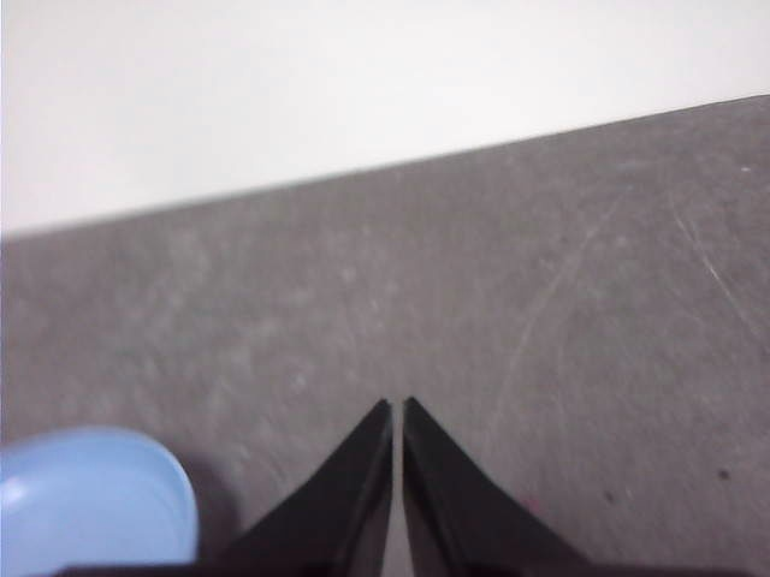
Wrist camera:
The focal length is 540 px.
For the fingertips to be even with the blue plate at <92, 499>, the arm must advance 13.1 cm.
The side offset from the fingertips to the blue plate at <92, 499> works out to 16.6 cm to the left.
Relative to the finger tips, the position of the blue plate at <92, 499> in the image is lower.
